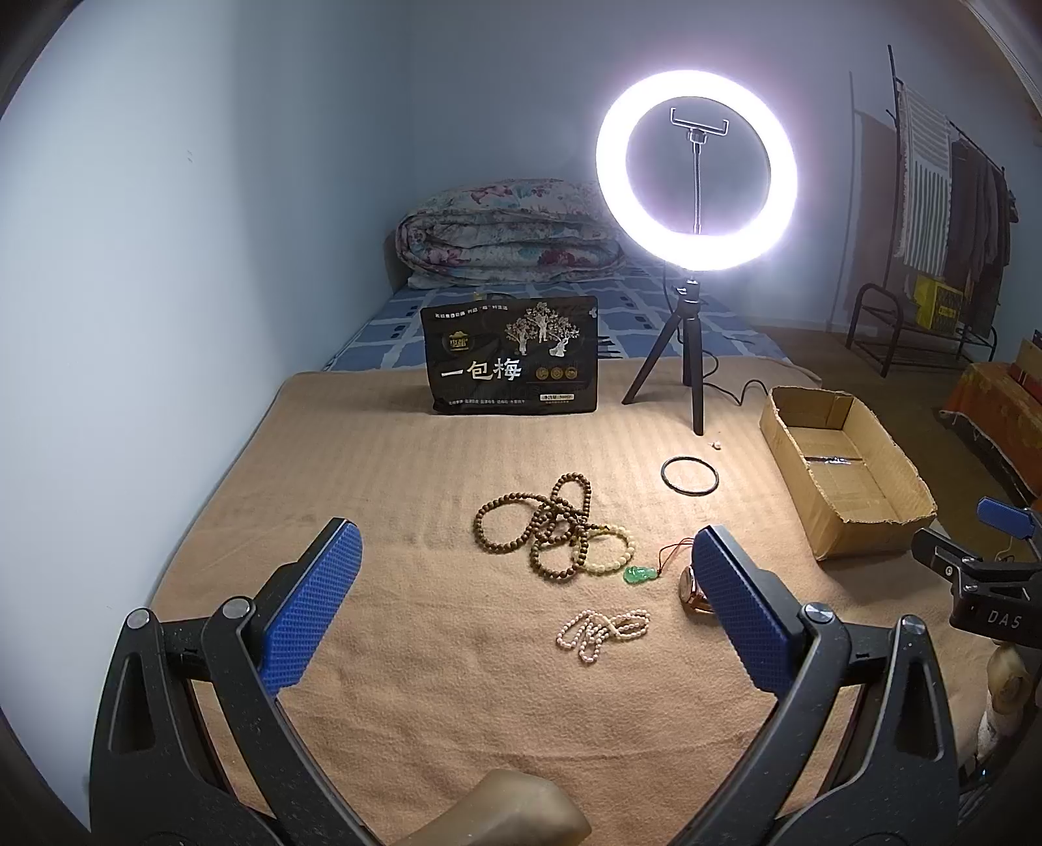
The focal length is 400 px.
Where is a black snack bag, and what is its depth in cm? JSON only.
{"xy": [497, 356], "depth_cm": 55.2}
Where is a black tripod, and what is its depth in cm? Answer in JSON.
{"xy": [685, 312], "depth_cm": 49.6}
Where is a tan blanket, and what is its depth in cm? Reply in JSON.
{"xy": [436, 679], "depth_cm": 25.4}
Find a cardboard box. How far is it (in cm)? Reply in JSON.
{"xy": [859, 494], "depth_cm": 36.6}
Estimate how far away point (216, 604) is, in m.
0.280
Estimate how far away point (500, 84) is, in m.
1.224
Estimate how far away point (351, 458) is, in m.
0.486
